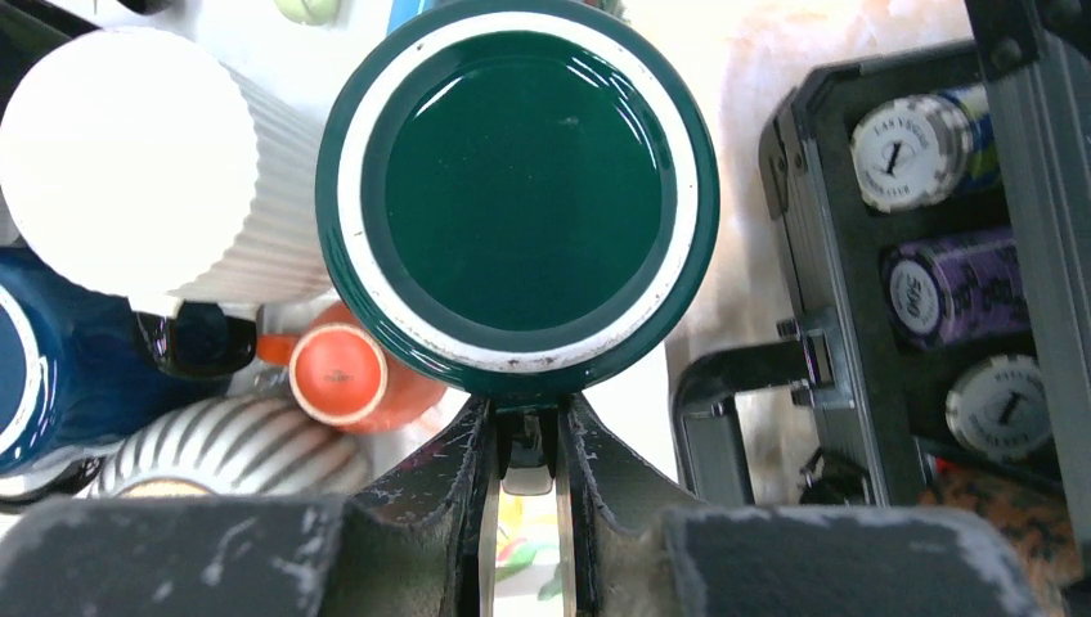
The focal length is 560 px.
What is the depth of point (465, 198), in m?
0.113
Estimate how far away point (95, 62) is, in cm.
16.9
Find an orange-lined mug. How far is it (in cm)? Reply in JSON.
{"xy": [362, 392], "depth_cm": 20.9}
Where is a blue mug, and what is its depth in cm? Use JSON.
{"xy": [85, 392], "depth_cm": 19.3}
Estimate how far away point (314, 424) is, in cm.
22.5
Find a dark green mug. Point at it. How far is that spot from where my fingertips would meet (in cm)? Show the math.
Where the fingertips would meet: at (530, 389), depth ≈ 14.9 cm
Dark green mug: at (520, 189), depth ≈ 11.3 cm
Ahead = object depth − fingertip depth = 11.3 − 14.9 = -3.6 cm
Right of the fingertips ≈ -0.1 cm
Down from the fingertips ≈ -4.5 cm
Straight-line distance = √(ahead² + right² + down²) = √((-3.6)² + (-0.1)² + (-4.5)²) = 5.8 cm
